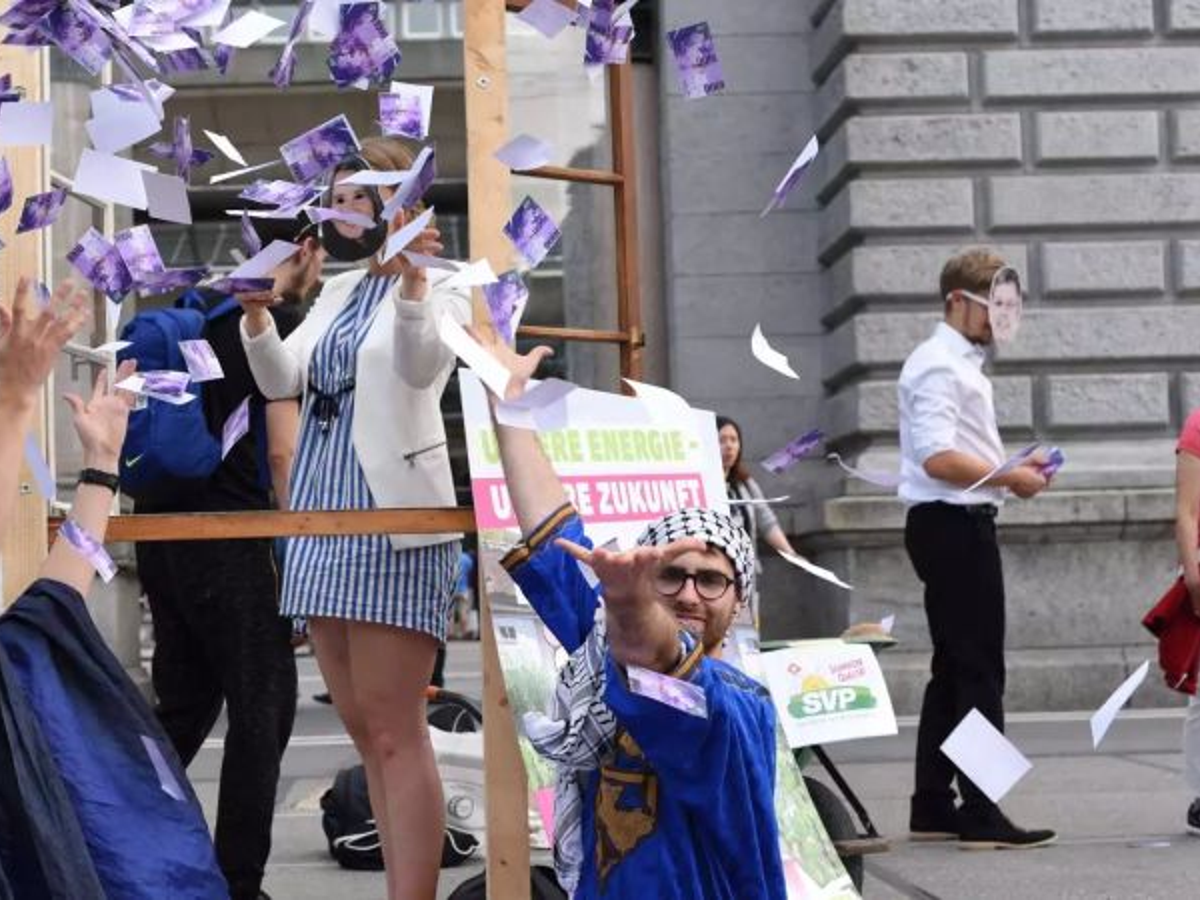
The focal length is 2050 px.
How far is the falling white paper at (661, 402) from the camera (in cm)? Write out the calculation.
Edges: (624, 384), (690, 406)
Real size ≈ 16.1 cm
Size in the image = sqrt((690 - 624)^2 + (406 - 384)^2) = 70 px
Depth = focal length * real size / size in the image = 2050 * 16.1 / 70 = 471.5 cm
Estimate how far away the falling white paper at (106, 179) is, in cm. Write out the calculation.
Edges: (72, 177), (146, 194)
Real size ≈ 12.7 cm
Size in the image = sqrt((146 - 72)^2 + (194 - 177)^2) = 76 px
Depth = focal length * real size / size in the image = 2050 * 12.7 / 76 = 342.6 cm
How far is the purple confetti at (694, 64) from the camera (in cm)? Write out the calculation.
Edges: (686, 25), (705, 96)
Real size ≈ 13.4 cm
Size in the image = sqrt((705 - 686)^2 + (96 - 25)^2) = 73 px
Depth = focal length * real size / size in the image = 2050 * 13.4 / 73 = 376.3 cm
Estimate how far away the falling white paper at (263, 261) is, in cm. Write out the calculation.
Edges: (226, 276), (300, 247)
Real size ≈ 14.5 cm
Size in the image = sqrt((300 - 226)^2 + (276 - 247)^2) = 79 px
Depth = focal length * real size / size in the image = 2050 * 14.5 / 79 = 376.3 cm
